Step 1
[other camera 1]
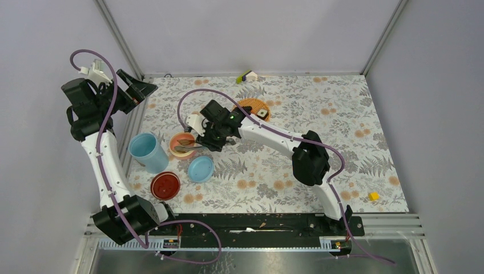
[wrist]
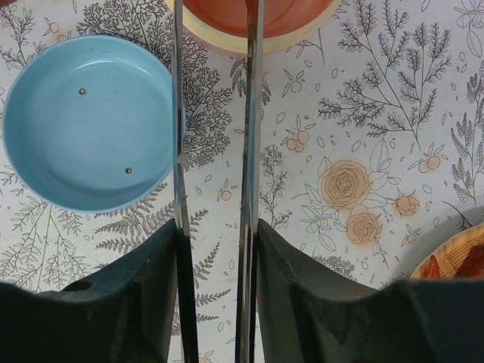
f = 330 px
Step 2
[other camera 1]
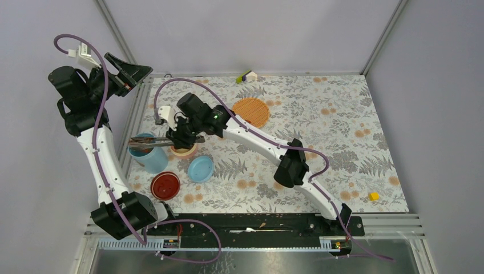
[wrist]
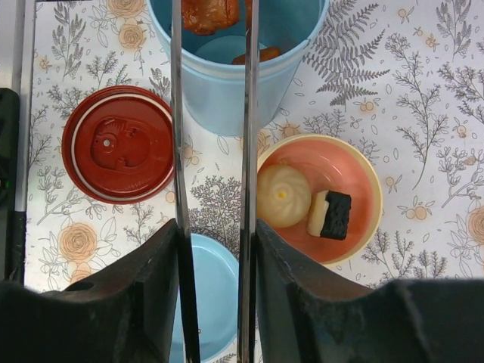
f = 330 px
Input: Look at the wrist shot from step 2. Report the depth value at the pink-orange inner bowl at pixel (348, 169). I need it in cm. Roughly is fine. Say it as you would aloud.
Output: Thirty-one centimetres
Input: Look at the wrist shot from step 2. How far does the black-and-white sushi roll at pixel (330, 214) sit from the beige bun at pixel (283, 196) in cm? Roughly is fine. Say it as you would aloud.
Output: Four centimetres
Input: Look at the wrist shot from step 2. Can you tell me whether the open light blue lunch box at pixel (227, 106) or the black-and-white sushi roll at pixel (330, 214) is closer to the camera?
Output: The open light blue lunch box
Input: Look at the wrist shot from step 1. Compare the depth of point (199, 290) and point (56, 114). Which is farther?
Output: Point (199, 290)
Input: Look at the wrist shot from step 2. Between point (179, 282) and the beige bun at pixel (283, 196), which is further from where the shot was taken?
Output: The beige bun at pixel (283, 196)
